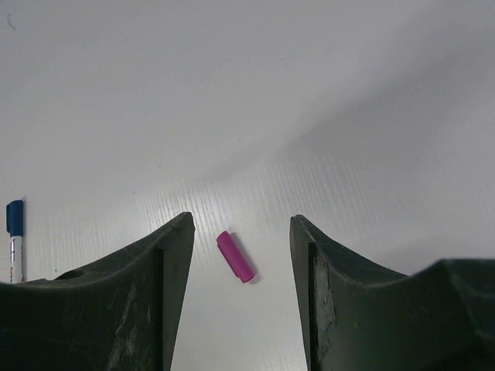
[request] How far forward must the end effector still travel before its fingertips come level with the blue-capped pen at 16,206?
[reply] 113 mm
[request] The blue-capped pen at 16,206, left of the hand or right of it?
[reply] left
